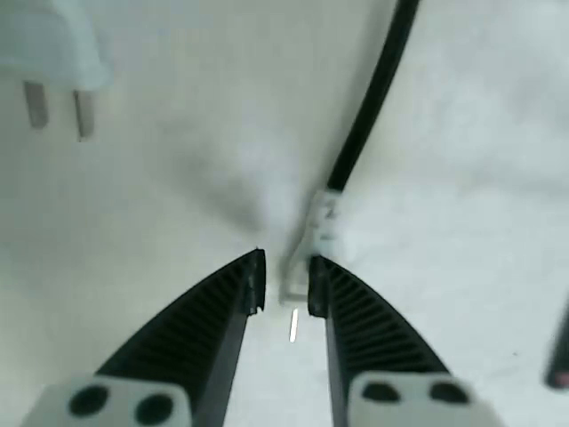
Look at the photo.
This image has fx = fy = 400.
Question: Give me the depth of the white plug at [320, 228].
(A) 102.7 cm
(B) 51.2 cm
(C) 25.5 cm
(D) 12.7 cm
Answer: (D)

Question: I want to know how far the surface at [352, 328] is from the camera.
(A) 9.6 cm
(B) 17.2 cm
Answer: (A)

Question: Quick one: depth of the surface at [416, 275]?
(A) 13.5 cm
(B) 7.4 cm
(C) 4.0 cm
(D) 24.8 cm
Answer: (A)

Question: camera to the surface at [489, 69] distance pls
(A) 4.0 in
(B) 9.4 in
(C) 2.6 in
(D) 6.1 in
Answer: (A)

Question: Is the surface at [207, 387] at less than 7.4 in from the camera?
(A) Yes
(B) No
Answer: (A)

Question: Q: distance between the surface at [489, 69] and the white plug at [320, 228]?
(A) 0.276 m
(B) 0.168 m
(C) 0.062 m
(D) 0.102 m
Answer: (C)

